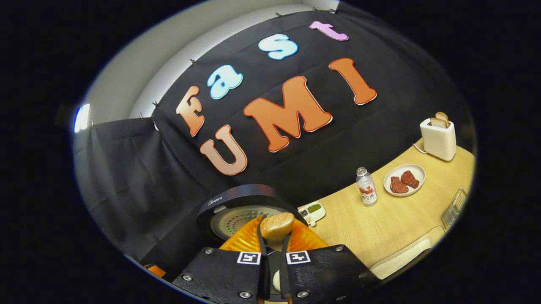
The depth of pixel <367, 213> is 396 mm.
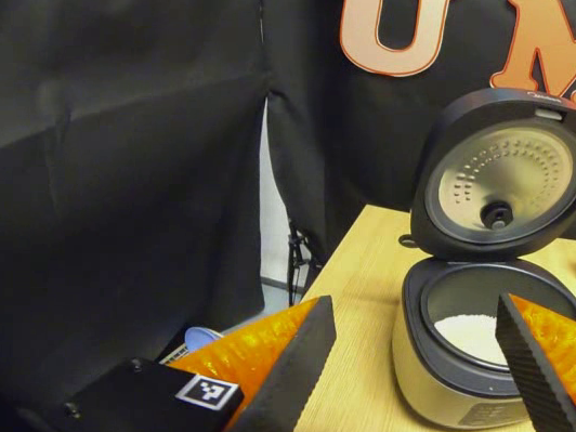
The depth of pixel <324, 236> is 1251 mm.
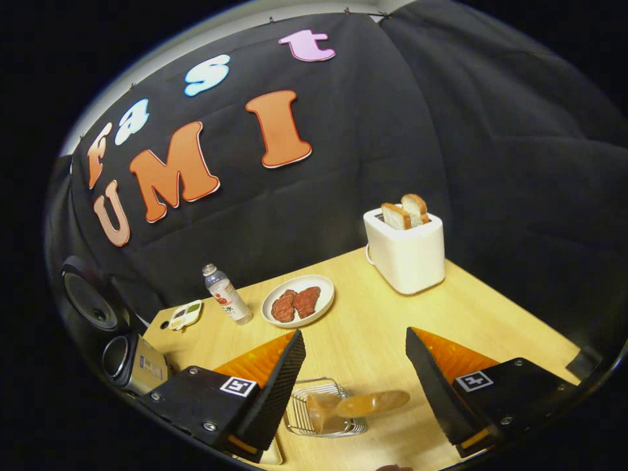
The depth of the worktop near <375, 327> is 357 mm.
